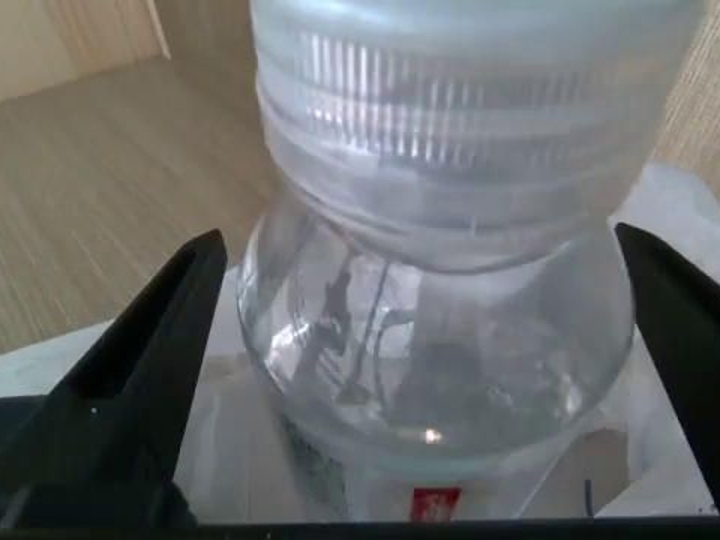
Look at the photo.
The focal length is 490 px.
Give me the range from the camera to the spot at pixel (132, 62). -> 453 mm
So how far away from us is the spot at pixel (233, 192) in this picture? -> 323 mm
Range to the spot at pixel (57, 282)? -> 270 mm
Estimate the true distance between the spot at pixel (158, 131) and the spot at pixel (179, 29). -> 147 mm
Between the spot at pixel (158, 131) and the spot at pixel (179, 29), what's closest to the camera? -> the spot at pixel (158, 131)
